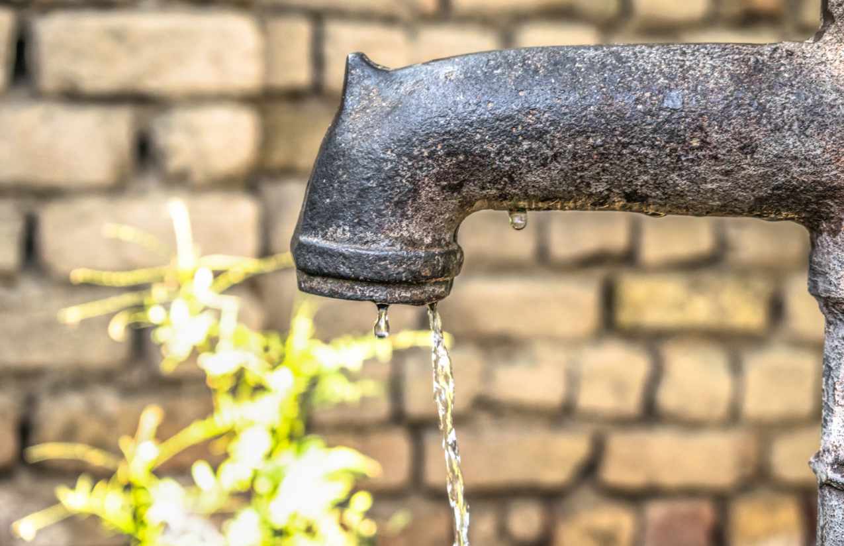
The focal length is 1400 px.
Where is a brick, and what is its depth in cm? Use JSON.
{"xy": [147, 52], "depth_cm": 132.4}
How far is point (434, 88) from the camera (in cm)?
72.2
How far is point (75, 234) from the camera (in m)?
1.335
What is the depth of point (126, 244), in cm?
133.4
